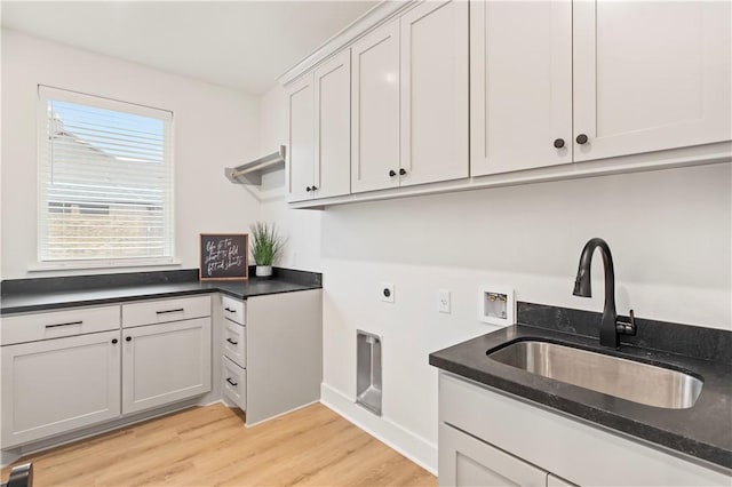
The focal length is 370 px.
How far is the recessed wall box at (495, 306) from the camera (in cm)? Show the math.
Endpoints: (497, 286), (497, 326)
Physical span ≈ 18.7 cm
Span in pixels = 326 - 286 = 40 px
Distance = focal length * physical span / span in pixels = 370 * 18.7 / 40 = 173.0 cm
